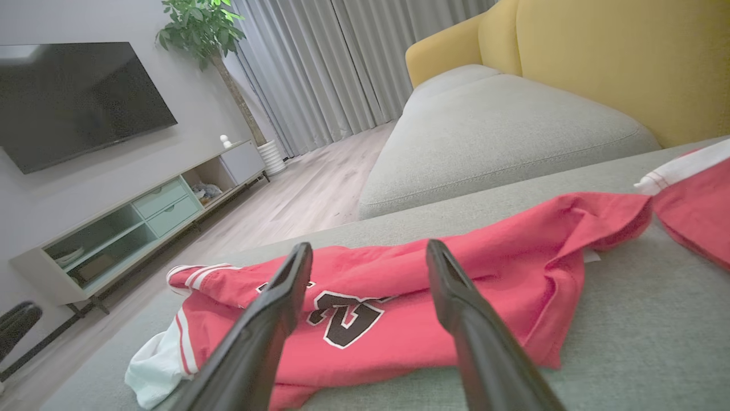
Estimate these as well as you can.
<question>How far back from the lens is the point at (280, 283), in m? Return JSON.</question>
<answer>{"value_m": 0.087}</answer>
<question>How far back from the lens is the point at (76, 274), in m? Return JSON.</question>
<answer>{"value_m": 1.606}</answer>
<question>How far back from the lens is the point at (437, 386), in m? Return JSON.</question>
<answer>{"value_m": 0.167}</answer>
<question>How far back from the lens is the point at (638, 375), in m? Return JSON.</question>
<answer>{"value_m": 0.132}</answer>
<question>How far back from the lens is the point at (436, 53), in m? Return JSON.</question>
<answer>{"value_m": 2.368}</answer>
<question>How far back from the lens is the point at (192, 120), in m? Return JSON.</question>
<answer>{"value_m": 2.717}</answer>
